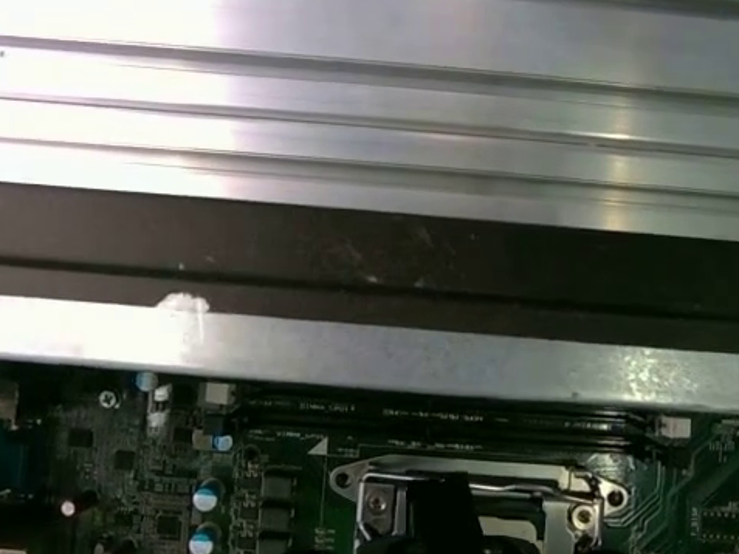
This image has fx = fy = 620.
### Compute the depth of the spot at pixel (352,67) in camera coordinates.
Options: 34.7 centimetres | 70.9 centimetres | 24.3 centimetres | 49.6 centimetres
24.3 centimetres

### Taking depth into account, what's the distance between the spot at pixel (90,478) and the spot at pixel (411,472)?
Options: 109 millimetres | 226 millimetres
109 millimetres

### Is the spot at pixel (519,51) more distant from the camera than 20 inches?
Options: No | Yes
No

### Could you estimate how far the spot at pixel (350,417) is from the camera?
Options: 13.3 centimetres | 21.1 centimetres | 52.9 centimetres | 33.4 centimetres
21.1 centimetres

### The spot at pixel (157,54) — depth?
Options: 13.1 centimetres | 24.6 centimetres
24.6 centimetres

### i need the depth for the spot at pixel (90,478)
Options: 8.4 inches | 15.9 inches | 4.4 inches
8.4 inches

